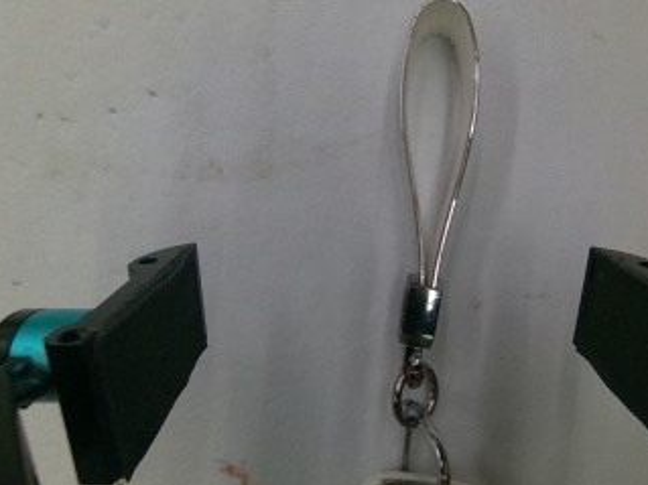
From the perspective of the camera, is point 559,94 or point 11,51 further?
point 11,51

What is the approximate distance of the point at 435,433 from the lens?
4.89 inches

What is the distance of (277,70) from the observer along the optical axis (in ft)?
0.45

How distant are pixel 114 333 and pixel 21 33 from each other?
13.7cm

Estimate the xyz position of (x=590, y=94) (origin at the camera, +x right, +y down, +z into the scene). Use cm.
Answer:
(7.6, -4.2, 12.2)

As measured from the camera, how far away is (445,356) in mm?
125

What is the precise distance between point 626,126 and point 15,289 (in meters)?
0.19

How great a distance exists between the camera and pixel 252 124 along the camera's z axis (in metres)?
0.14

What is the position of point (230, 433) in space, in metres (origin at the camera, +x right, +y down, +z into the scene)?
(-0.028, 0.058, 0.134)

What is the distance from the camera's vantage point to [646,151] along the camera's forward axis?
0.12 meters

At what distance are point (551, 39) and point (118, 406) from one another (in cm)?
14.0

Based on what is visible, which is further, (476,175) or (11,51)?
(11,51)

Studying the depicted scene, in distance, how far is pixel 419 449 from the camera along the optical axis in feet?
0.41

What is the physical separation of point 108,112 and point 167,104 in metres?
0.02

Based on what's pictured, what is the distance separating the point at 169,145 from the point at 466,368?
113 millimetres

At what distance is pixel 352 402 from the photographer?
129 mm

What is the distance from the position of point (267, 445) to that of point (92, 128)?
114 mm

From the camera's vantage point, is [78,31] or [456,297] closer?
[456,297]

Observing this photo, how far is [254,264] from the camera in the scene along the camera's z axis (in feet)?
0.44

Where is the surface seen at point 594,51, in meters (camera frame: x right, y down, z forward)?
(0.078, -0.055, 0.122)

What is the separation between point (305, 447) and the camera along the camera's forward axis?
0.427 ft
